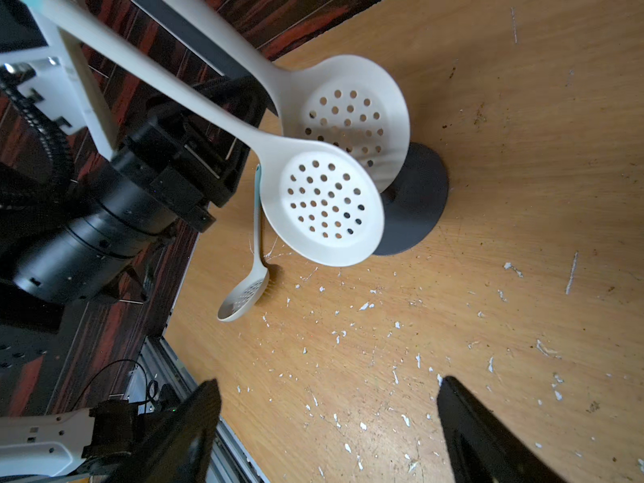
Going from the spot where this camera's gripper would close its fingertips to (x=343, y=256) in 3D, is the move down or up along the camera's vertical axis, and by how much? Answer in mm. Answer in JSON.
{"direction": "up", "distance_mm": 39}

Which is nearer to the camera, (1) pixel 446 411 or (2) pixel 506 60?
(1) pixel 446 411

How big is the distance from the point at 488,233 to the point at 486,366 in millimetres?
110

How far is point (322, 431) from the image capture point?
31.6 centimetres

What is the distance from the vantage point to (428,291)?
27.8 centimetres

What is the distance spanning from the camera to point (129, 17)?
0.612 metres

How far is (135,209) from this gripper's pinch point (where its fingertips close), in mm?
166

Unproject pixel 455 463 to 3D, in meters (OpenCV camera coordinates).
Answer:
(0.042, 0.065, 0.086)

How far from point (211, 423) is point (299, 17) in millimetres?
680

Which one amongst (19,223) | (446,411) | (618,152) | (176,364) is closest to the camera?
(446,411)

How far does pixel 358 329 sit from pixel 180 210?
228mm

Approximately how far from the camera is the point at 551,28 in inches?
10.50

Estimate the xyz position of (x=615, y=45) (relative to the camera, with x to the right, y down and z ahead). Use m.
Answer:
(0.251, -0.156, 0.229)

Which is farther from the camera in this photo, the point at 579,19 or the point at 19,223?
the point at 579,19

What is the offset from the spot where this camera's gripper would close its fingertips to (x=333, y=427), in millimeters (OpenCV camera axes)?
(13, 146, 211)

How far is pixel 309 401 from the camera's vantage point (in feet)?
1.110

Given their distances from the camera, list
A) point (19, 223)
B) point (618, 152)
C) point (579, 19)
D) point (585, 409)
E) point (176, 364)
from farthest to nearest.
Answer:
point (176, 364) > point (579, 19) > point (618, 152) > point (585, 409) > point (19, 223)

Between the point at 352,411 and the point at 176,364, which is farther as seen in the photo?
the point at 176,364

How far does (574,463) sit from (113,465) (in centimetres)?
56.6

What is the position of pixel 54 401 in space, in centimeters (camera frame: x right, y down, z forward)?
(-61.9, 34.4, 62.4)

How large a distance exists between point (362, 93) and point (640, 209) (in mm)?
216

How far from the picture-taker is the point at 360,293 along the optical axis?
0.330 meters

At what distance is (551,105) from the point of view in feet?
0.816

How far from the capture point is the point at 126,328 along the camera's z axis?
70.4cm

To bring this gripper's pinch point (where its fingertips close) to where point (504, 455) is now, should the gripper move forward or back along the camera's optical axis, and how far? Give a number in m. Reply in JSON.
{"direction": "back", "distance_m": 0.034}

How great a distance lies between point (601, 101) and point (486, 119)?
0.085m

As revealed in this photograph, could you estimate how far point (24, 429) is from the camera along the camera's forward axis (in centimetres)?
34.8
